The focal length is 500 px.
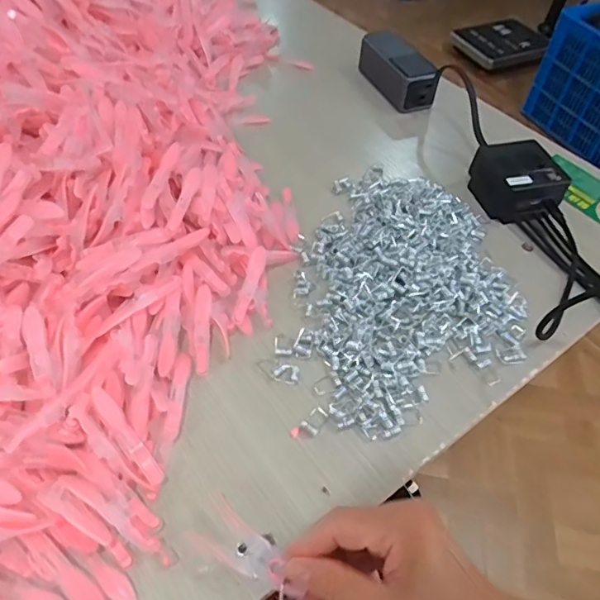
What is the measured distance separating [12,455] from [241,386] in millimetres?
162

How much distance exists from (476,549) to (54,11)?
3.567 ft

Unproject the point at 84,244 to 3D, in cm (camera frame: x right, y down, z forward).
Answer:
(-18.2, -4.7, 42.2)

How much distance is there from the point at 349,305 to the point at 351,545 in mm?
209

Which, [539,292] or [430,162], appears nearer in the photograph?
[539,292]

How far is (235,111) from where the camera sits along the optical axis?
621 mm

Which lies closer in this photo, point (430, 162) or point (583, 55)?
point (430, 162)

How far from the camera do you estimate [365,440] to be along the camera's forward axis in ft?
1.227

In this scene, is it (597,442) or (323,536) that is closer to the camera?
(323,536)

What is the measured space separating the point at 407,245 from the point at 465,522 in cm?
76.9

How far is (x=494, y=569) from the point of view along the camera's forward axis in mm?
953

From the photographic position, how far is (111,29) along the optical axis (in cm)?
58.2

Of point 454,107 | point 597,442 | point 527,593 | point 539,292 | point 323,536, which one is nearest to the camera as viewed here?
point 323,536

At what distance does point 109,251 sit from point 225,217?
0.361 feet

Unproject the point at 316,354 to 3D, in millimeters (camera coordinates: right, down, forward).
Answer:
(14, 45, 414)

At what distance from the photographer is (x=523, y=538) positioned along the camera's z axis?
100.6cm

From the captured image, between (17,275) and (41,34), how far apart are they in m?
0.279

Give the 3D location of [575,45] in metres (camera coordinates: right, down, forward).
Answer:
(0.849, -0.785, 1.541)

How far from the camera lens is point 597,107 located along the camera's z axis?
1.586 meters

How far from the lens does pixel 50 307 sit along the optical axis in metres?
0.387

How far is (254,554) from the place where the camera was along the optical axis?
0.304m

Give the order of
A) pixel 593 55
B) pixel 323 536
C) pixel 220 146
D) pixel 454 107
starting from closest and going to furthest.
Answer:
1. pixel 323 536
2. pixel 220 146
3. pixel 454 107
4. pixel 593 55

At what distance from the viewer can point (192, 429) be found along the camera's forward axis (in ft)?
1.234
